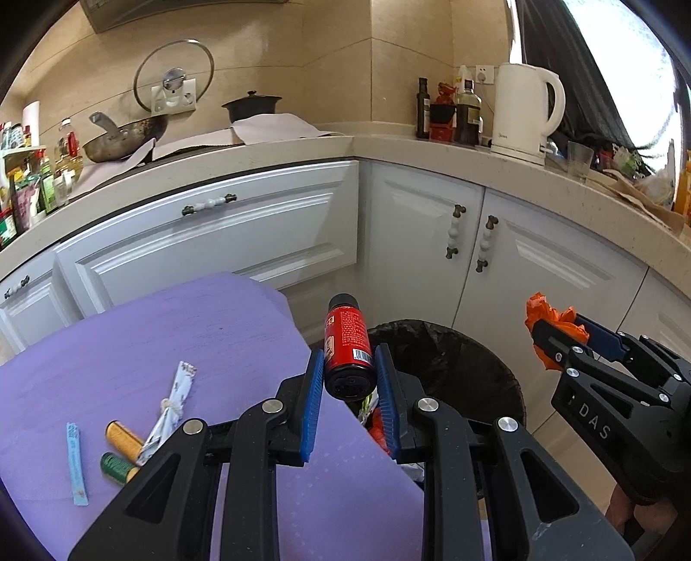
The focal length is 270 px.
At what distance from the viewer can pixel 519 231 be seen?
15.39 inches

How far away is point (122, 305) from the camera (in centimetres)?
28.7

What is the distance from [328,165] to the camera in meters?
0.589

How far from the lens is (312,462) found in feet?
0.503

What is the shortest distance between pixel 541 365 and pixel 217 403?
21.75 inches

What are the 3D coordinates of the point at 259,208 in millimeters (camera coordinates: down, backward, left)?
(-181, -546, 198)

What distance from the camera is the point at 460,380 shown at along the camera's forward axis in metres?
0.352

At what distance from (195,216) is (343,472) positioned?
1.712ft

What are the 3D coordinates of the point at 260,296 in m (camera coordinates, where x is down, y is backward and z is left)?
(0.008, -0.325, 0.113)

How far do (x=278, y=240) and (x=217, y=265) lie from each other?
16.0cm

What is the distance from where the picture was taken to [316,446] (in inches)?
6.46

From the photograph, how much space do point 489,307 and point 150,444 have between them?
57.8 centimetres

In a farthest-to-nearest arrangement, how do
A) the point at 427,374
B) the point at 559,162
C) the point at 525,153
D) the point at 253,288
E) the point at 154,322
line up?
1. the point at 559,162
2. the point at 525,153
3. the point at 427,374
4. the point at 253,288
5. the point at 154,322

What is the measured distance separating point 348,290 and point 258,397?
707 millimetres

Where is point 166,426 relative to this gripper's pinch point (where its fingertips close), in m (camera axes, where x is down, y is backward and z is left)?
(0.068, -0.015, 0.138)

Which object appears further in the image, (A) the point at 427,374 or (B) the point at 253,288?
(A) the point at 427,374

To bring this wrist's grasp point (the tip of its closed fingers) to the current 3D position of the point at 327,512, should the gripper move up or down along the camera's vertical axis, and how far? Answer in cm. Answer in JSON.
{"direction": "down", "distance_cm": 10.6}

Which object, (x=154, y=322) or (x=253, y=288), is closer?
(x=154, y=322)

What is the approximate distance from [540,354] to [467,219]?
1.303 feet

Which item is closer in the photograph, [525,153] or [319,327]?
[525,153]

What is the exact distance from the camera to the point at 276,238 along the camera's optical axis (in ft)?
1.990

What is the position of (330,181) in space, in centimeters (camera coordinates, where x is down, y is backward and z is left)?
(-26.6, -61.3, 4.5)

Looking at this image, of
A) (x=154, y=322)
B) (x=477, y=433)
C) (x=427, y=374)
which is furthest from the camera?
(x=427, y=374)

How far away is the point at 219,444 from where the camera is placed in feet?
0.202

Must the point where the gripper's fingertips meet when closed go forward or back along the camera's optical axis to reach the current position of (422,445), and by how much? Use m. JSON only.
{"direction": "back", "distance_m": 0.068}

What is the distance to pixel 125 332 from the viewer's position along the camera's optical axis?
24.7 centimetres

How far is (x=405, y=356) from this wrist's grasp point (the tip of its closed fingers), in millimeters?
286
